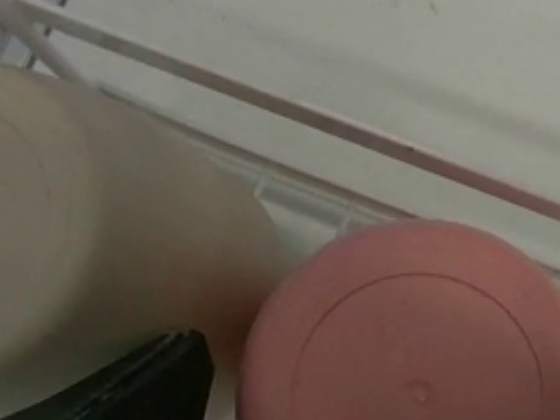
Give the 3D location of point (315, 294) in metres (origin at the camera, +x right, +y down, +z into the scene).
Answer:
(0.006, 0.013, 0.127)

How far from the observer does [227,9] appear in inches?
11.98

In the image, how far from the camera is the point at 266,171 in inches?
11.35

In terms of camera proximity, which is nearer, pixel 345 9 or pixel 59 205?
pixel 59 205

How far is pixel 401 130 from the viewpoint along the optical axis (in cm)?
28.5

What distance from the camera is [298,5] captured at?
0.301 meters

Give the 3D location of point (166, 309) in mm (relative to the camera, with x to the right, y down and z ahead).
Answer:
(-19, 18, 156)

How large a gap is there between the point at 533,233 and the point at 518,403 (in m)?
0.162

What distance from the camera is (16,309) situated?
0.442 feet

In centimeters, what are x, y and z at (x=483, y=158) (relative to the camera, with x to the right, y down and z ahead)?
(6.8, -1.8, 27.8)

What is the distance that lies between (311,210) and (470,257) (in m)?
0.161

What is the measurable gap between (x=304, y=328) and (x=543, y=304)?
3.6 centimetres

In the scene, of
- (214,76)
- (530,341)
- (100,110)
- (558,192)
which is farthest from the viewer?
(214,76)

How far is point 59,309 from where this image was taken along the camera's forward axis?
134 millimetres

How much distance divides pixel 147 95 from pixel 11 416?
0.199 metres

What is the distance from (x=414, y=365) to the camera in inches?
4.76

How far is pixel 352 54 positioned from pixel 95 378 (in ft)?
0.622

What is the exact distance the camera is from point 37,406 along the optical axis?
0.117 meters

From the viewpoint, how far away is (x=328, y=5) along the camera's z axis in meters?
0.299

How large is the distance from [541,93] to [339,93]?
0.069 metres

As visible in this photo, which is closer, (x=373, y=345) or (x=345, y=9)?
(x=373, y=345)

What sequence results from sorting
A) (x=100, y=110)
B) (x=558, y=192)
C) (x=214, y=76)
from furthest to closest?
(x=214, y=76)
(x=558, y=192)
(x=100, y=110)
